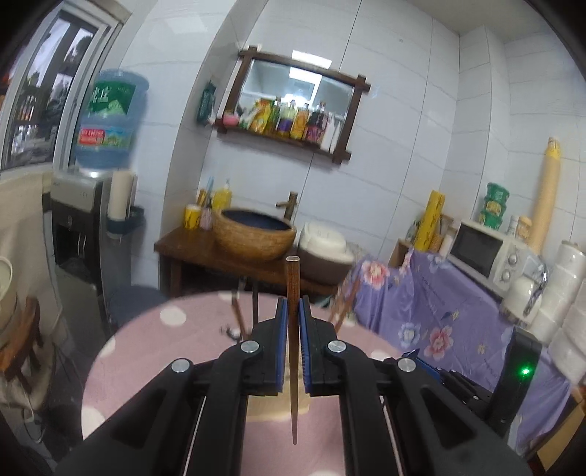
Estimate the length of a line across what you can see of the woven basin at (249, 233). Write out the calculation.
Physical size ~ 34.9 cm
Edges: (213, 223), (290, 247)
Apparent size = sqrt((290 - 213)**2 + (247 - 223)**2) = 81 px
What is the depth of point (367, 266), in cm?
95.5
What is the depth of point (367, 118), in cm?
112.3
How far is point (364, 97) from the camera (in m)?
1.079
